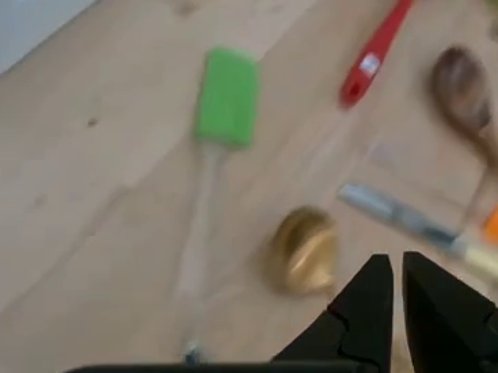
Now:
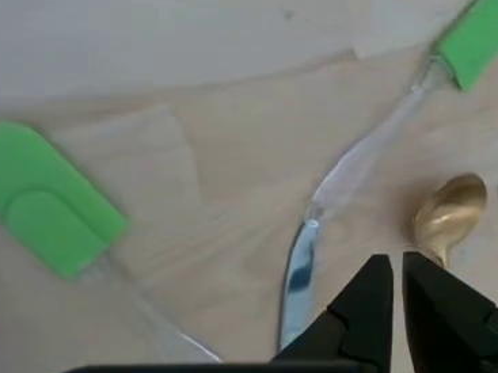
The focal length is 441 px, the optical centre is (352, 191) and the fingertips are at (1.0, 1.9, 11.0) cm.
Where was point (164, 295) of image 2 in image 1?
out of view
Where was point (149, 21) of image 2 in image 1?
out of view
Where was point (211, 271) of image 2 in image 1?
out of view
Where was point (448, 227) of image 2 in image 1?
[311, 261]
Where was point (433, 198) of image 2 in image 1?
[278, 253]
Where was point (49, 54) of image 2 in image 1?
out of view
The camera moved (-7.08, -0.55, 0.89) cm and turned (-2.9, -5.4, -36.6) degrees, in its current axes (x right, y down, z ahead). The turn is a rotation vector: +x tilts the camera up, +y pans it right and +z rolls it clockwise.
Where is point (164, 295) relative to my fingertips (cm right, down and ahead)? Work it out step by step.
Same point in image 1: out of view, so can't triangulate
Depth ~ 19.8 cm
Right of the camera = (x - centre x) * depth / focal length = (164 - 352) * 19.8 / 441 = -8.4 cm
Down from the camera = (y - centre y) * depth / focal length = (295 - 191) * 19.8 / 441 = 4.7 cm
From the fingertips = (right, down, depth) - fingertips = (-8.4, 4.7, 19.8) - (1.0, 1.9, 11.0) = (-9.4, 2.8, 8.8) cm
Between the fingers? no
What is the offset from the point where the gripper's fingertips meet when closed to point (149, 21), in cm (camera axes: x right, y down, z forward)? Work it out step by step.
Same point in image 1: out of view, so can't triangulate
Depth ~ 18.1 cm
Right of the camera = (x - centre x) * depth / focal length = (149 - 352) * 18.1 / 441 = -8.3 cm
Down from the camera = (y - centre y) * depth / focal length = (21 - 191) * 18.1 / 441 = -7.0 cm
From the fingertips = (right, down, depth) - fingertips = (-8.3, -7.0, 18.1) - (1.0, 1.9, 11.0) = (-9.3, -8.9, 7.1) cm
Between the fingers? no
